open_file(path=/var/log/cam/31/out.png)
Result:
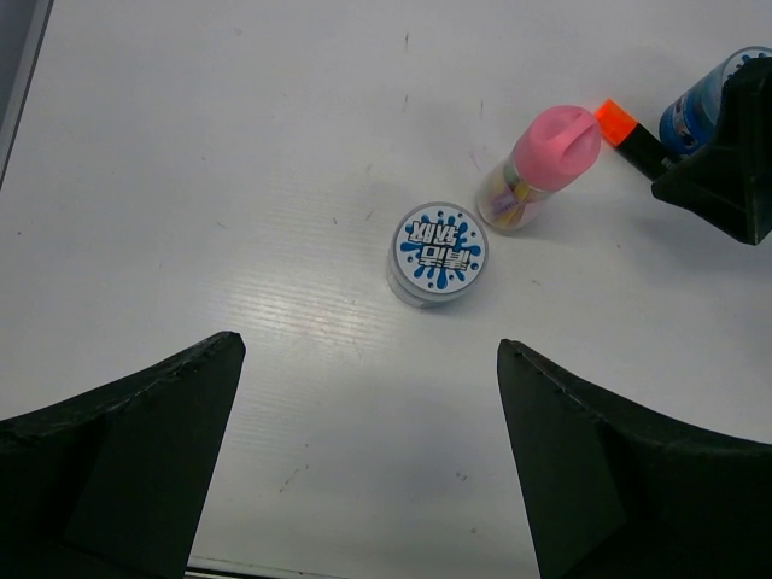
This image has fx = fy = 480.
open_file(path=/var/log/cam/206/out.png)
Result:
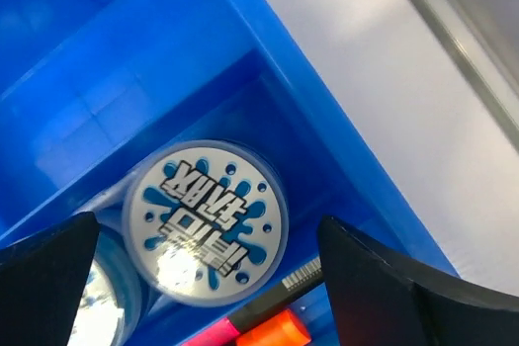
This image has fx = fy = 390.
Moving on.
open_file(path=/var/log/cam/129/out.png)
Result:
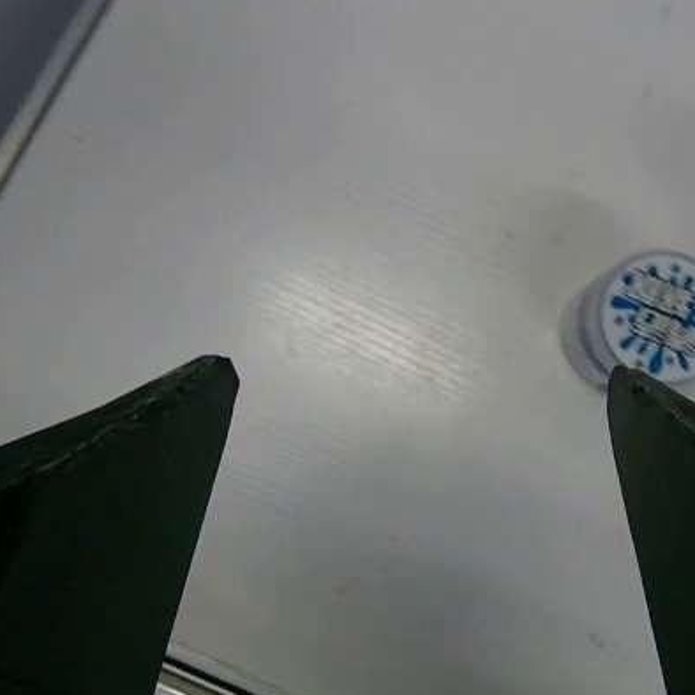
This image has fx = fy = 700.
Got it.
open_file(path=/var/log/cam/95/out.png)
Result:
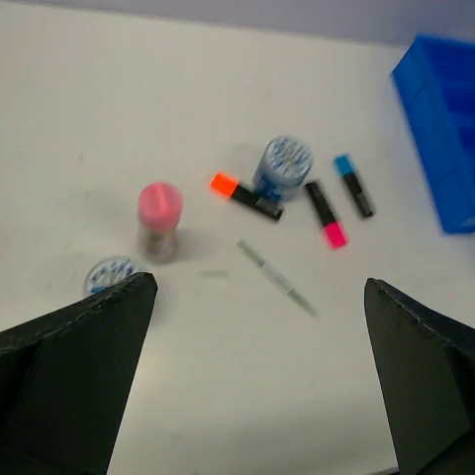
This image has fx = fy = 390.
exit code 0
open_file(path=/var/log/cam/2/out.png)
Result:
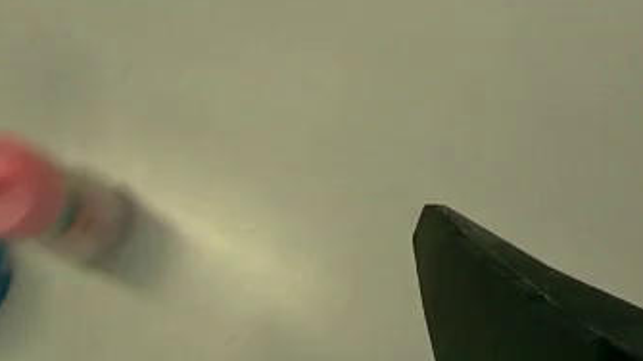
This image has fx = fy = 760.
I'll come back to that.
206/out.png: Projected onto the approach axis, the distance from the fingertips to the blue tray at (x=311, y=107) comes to 19 millimeters.
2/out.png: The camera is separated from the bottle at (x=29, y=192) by 329 millimeters.
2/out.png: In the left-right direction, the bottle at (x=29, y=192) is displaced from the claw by 81 millimeters to the left.
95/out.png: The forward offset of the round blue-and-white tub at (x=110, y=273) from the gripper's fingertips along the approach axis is 137 millimeters.
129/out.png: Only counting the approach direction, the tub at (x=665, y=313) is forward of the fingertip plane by 113 millimeters.
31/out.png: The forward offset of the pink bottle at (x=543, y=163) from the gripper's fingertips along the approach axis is 143 millimeters.
